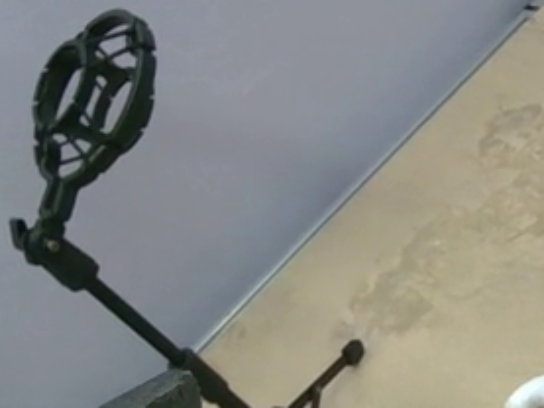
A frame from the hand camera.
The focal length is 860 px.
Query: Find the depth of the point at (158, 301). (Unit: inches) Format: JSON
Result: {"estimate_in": 33.3}
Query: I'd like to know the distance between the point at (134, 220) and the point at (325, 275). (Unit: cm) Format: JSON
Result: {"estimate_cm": 18.0}
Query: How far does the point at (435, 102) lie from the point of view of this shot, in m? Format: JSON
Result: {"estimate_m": 0.936}
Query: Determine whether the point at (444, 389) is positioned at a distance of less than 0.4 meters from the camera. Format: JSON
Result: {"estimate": false}
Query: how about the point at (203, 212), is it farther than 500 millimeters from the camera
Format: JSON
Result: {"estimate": true}
